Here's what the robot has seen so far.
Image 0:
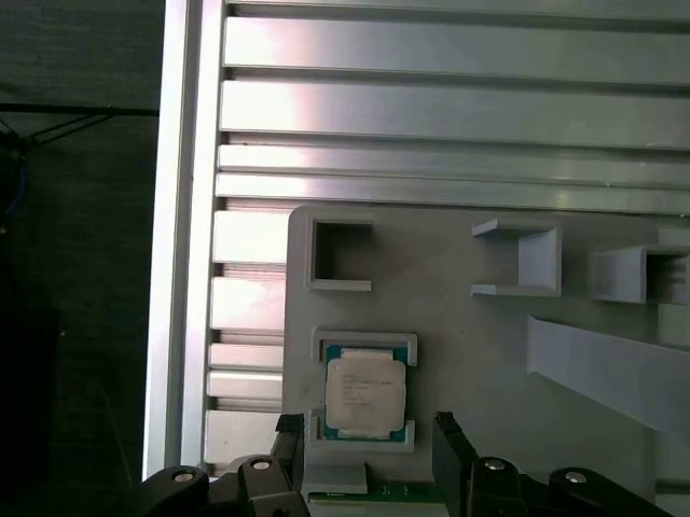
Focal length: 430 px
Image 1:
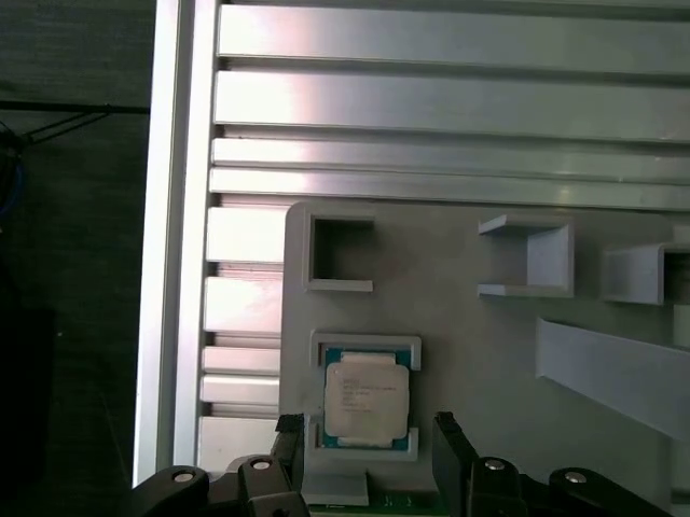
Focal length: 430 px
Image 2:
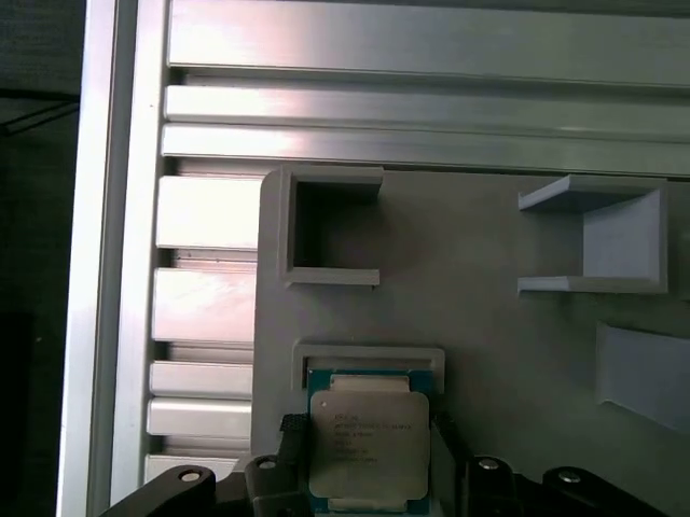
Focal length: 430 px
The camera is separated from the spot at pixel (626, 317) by 17.6 cm.
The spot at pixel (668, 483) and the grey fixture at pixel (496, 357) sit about 8.8 cm from each other.
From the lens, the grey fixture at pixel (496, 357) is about 17.5 cm away.
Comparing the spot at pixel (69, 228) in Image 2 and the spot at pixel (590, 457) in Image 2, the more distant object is the spot at pixel (69, 228) in Image 2.
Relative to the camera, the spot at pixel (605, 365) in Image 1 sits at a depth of 17.7 cm.
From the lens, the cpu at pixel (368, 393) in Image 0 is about 23.2 cm away.
